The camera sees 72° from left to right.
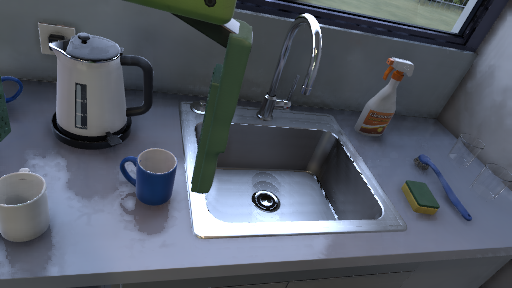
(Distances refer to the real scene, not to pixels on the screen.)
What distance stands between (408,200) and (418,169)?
0.19 metres

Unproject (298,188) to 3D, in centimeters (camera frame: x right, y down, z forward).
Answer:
(14.0, 14.6, 116.0)

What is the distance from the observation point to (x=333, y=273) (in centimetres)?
92.1

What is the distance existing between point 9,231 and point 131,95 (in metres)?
0.54

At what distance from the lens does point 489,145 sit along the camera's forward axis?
1.23m

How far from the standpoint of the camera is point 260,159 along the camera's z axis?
3.818 feet

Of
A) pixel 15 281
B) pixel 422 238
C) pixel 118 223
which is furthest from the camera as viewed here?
pixel 422 238

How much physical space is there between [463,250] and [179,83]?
2.950 feet

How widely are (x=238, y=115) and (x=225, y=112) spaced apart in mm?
933

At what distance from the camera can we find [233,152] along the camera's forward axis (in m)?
1.12

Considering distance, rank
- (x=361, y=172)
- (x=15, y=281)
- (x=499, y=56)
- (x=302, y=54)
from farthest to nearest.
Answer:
(x=499, y=56), (x=302, y=54), (x=361, y=172), (x=15, y=281)

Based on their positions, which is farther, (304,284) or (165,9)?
(304,284)

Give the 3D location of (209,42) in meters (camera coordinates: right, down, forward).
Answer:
(-0.135, -0.295, 1.026)

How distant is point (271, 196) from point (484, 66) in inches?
35.50

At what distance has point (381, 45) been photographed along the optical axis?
1166 mm

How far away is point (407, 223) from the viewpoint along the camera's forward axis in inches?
35.31

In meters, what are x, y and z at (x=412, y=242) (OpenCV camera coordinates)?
(0.375, 0.236, 0.847)

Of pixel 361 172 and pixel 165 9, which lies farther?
pixel 361 172

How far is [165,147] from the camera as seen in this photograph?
89.6 cm

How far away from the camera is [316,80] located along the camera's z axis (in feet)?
3.92

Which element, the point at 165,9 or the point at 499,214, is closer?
the point at 165,9

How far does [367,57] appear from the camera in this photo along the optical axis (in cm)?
118.4

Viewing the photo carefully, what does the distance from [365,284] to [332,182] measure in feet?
1.03
